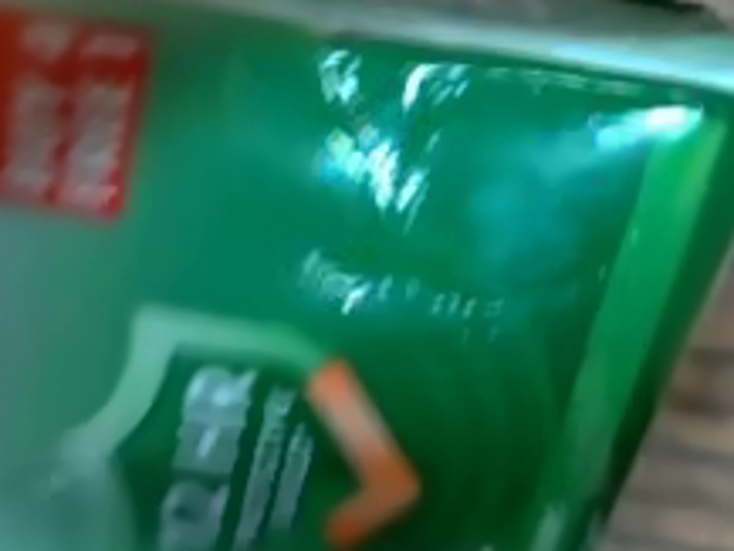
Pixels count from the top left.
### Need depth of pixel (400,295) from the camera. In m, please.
~0.067 m.

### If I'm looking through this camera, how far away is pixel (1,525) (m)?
~0.071 m.

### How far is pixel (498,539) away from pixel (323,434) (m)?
~0.015 m.

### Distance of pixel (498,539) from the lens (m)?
~0.078 m.

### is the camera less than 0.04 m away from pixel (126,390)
No.

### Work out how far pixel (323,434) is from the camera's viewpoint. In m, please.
~0.071 m.

